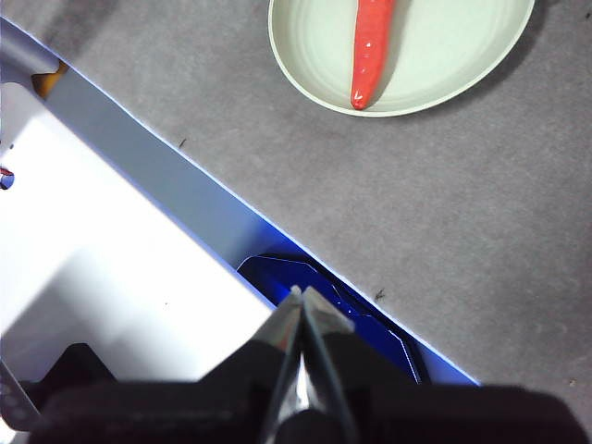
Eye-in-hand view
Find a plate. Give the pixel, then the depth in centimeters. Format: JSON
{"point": [435, 47], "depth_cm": 32.3}
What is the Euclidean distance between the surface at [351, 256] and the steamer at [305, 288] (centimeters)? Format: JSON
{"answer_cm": null}
